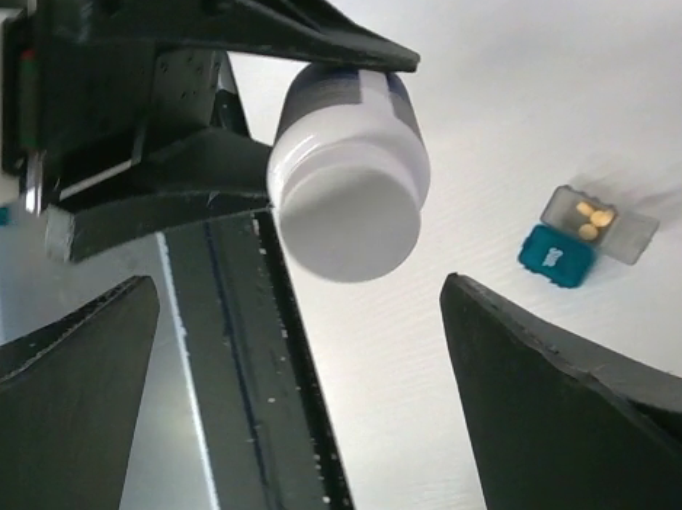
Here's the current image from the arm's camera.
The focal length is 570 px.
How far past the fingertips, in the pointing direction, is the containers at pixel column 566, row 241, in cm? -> ~13 cm.
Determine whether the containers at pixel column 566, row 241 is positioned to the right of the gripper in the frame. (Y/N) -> Y.
